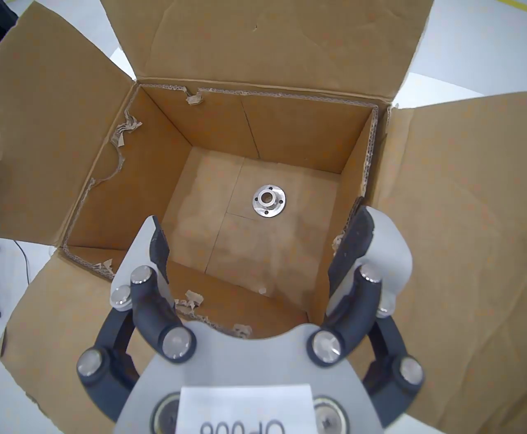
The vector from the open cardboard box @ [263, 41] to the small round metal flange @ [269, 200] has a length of 8.5 inches.
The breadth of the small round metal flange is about 2.2 inches.
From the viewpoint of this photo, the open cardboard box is 6.5 inches away.
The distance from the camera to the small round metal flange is 13.2 inches.
